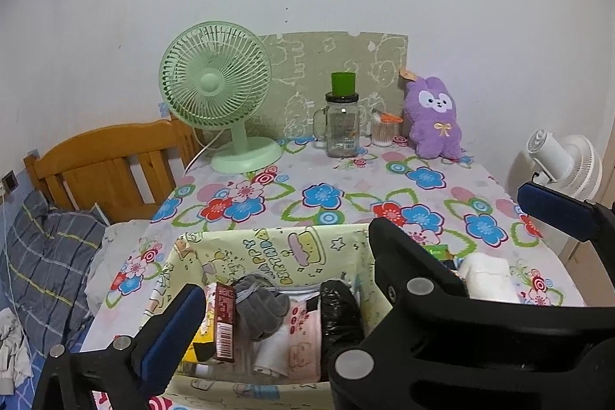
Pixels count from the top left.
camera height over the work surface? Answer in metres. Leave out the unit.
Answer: 0.259
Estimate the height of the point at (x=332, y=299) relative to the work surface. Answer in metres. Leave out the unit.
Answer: 0.050
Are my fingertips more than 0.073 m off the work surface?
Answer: Yes
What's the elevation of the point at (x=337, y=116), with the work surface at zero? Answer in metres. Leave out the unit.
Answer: 0.097
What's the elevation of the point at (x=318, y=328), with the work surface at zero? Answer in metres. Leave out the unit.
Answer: 0.038
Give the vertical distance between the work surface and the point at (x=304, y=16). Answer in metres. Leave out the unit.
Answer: 0.328
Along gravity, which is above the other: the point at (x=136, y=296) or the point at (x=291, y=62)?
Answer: point at (x=291, y=62)
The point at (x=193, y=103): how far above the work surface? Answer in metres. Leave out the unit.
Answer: 0.176
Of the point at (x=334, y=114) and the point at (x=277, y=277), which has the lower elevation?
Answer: point at (x=277, y=277)
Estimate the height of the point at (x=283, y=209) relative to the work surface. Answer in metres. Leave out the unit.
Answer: 0.000
